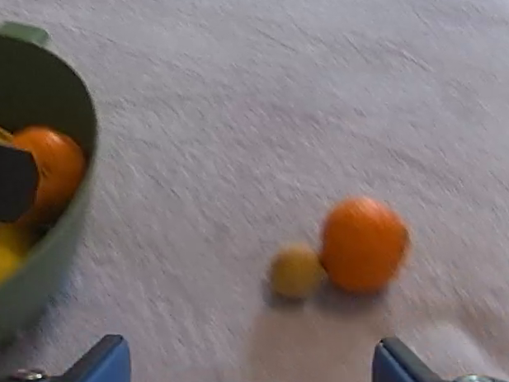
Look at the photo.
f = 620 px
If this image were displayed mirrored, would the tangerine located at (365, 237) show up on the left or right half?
Left.
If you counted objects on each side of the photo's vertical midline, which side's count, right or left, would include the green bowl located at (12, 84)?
Left.
